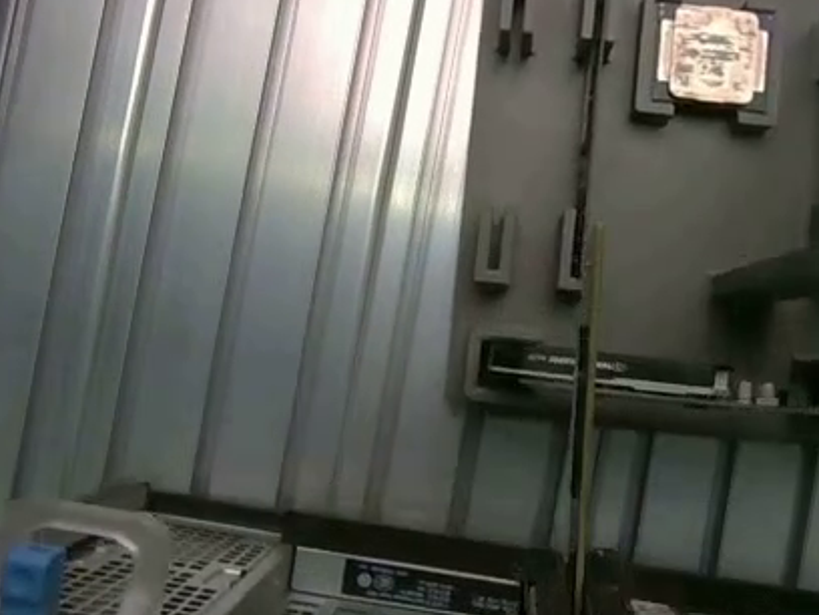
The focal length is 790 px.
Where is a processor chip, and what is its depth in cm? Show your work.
Position in the image: (719, 41)
Edge pixels: (668, 52), (764, 58)
Apparent size = sqrt((764 - 668)^2 + (58 - 52)^2) = 96 px
Real size ≈ 4.4 cm
Distance = focal length * real size / apparent size = 790 * 4.4 / 96 = 36.2 cm
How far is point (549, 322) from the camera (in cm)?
35.5
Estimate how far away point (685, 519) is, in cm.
36.6
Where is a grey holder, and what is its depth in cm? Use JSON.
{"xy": [135, 531], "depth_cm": 22.5}
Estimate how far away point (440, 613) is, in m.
0.342
